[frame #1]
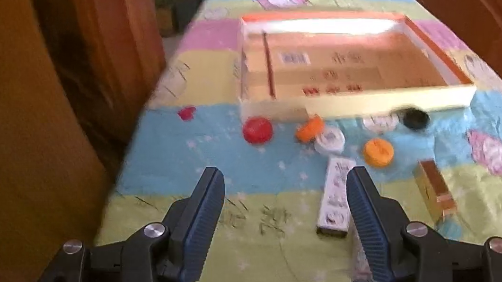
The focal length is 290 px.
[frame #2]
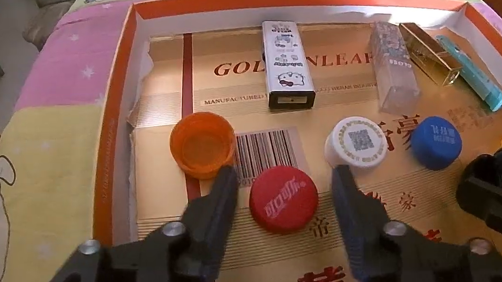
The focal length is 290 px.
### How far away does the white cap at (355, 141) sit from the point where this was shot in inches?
5.3 inches

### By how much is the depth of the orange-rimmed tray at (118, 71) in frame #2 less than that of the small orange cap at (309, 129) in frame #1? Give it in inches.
5.5 inches

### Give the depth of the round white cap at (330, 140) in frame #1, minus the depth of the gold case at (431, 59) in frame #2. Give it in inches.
3.4 inches

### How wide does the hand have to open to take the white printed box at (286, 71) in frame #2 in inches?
1.0 inches

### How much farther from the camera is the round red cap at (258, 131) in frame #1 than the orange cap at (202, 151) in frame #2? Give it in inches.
6.2 inches

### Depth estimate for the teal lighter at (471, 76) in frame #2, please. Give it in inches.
7.6 inches

